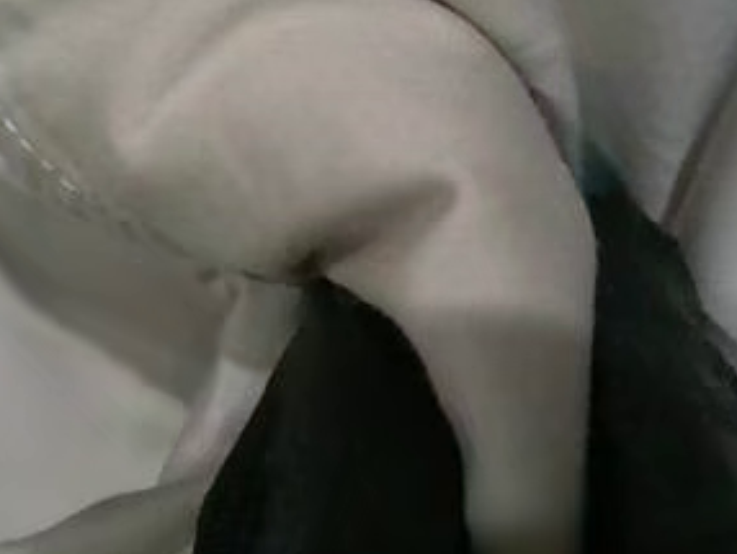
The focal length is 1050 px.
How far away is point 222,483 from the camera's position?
0.064m

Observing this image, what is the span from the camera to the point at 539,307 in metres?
0.065

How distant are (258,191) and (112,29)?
0.065 feet

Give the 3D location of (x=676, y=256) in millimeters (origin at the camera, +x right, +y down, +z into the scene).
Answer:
(21, -1, 70)

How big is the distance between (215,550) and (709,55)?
0.051 meters

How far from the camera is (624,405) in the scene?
6.2 centimetres

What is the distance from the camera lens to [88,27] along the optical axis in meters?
0.085

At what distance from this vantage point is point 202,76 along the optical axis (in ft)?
0.258

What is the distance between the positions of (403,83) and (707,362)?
1.11 inches

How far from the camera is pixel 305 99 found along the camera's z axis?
7.6cm

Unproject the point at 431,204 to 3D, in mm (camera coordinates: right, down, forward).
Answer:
(4, -5, 70)

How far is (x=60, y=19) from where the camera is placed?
0.286ft

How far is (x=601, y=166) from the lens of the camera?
0.079 m

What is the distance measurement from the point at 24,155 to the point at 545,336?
0.055 meters

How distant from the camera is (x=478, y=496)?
63 millimetres

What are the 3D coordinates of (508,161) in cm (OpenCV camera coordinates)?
(0.9, -0.8, 6.9)

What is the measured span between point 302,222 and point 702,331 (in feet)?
0.092
